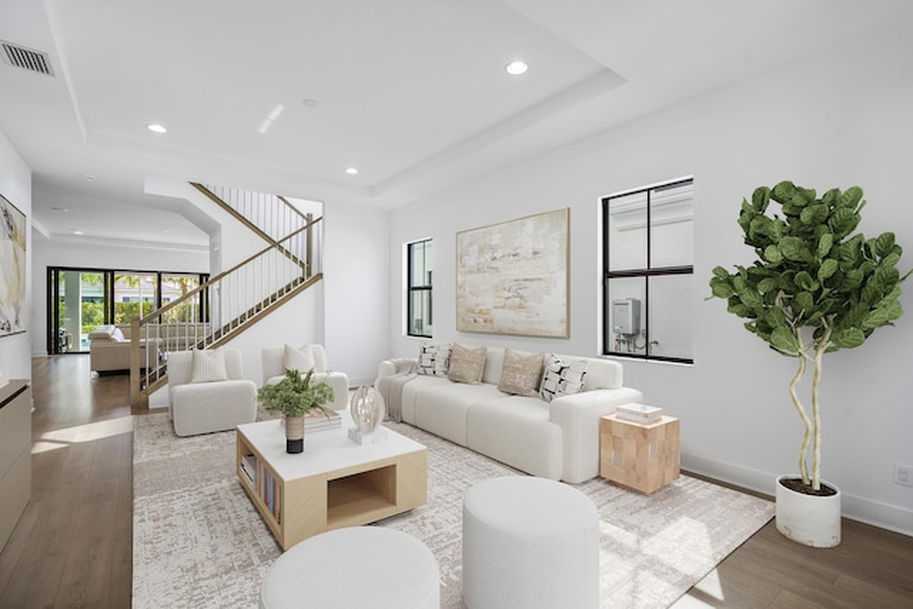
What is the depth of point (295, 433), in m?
2.594
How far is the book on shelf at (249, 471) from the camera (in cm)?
289.8
